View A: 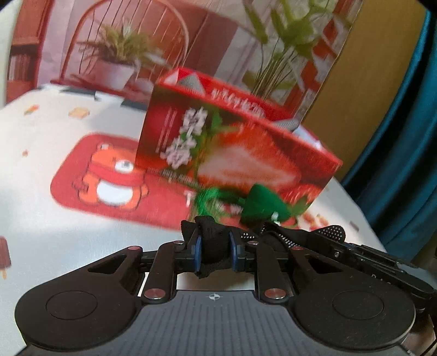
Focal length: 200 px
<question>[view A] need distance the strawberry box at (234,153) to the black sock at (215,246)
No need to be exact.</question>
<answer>about 16 cm</answer>
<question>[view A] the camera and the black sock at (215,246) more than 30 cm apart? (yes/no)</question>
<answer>no</answer>
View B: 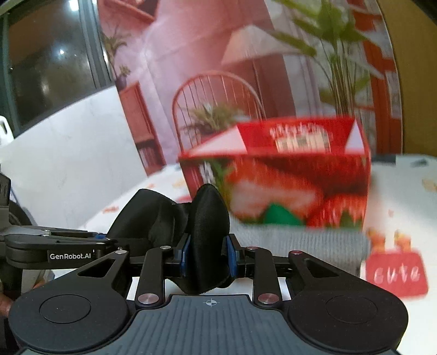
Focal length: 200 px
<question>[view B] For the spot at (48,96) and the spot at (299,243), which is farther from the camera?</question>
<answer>the spot at (48,96)</answer>
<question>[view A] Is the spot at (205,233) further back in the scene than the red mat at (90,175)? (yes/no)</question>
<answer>no</answer>
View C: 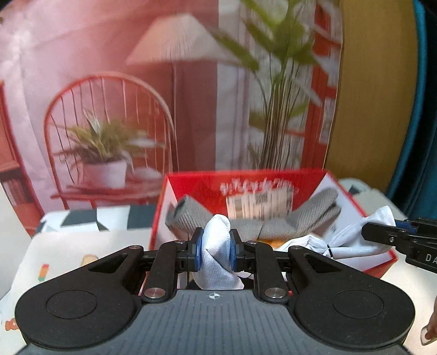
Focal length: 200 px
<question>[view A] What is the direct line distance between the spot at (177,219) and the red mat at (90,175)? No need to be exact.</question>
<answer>about 13 cm</answer>
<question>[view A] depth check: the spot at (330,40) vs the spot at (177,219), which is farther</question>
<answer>the spot at (330,40)</answer>
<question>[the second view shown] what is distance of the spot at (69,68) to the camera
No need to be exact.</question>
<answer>about 105 cm</answer>
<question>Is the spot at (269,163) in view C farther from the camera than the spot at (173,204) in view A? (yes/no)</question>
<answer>yes</answer>
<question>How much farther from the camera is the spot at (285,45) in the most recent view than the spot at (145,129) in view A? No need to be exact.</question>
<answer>18 cm</answer>
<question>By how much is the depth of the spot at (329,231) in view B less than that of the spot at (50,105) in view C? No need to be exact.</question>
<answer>22 cm</answer>
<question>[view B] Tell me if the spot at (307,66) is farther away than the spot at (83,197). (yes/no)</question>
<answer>no</answer>
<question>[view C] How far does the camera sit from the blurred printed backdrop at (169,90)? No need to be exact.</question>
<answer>about 45 cm</answer>
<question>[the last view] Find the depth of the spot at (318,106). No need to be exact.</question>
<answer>about 53 cm</answer>
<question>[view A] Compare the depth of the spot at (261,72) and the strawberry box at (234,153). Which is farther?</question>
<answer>the spot at (261,72)</answer>
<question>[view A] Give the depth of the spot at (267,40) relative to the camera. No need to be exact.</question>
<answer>about 53 cm</answer>
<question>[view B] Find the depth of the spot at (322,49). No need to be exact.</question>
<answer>about 45 cm</answer>
